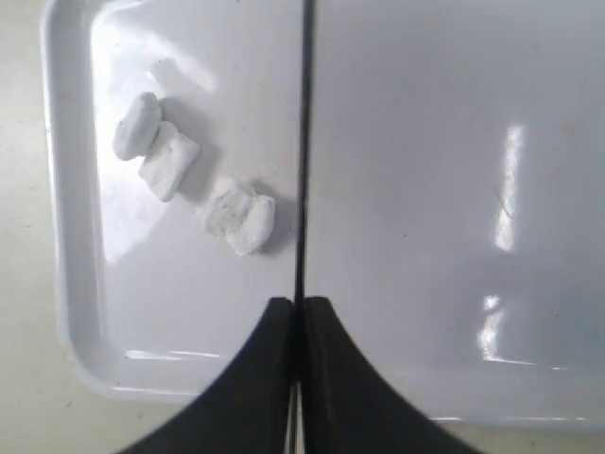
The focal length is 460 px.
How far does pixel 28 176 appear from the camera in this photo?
22.8cm

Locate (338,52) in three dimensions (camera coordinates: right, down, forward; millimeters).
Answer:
(15, -60, 181)

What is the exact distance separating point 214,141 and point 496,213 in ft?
0.377

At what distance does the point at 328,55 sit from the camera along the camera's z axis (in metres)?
0.182

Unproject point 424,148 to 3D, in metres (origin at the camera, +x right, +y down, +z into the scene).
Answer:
(0.046, -0.022, 0.173)

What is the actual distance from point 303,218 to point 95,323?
0.111m

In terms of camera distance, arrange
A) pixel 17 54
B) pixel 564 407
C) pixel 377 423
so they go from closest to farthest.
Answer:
pixel 377 423, pixel 564 407, pixel 17 54

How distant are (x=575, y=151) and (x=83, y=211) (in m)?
0.202

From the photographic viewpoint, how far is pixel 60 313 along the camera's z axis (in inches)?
8.83

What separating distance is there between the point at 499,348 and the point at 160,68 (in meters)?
0.177

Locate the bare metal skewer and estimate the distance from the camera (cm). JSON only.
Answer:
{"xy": [304, 141], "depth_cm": 18.6}

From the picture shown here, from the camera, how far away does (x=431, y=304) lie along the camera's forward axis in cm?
17.5

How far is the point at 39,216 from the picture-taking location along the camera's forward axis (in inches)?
8.93

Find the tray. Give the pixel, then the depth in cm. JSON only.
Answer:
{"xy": [425, 189], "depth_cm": 17.4}

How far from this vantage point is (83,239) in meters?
0.215

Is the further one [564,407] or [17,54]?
[17,54]

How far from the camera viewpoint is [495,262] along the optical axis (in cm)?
16.8

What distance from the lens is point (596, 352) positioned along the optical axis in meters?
0.160

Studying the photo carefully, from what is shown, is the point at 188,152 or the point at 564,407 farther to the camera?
the point at 188,152
